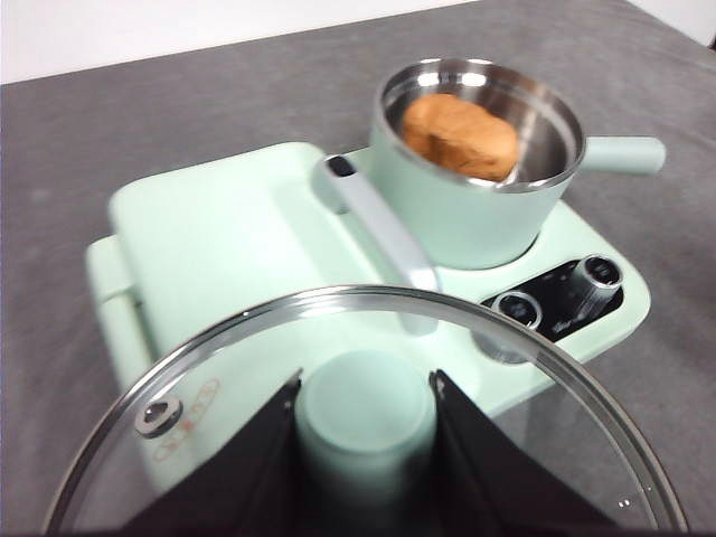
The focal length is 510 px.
Which of point (562,477) or the potato @ (459,134) is the shorter distance from the camera?
Point (562,477)

Calculate the distance from point (505,244) to the potato @ (459,134).
Approximately 8.8 cm

So how far is point (562,477) from point (53,356)?
Approximately 36.0 cm

For this image, determine the depth of point (257,166).
Approximately 40.0 cm

Taking depth into account, what's the distance between point (373,71) and point (257,166)?
Approximately 33.4 cm

Point (421,441) to point (340,311), how far?
Approximately 9.8 cm

depth of point (373,71)
Approximately 66.6 cm

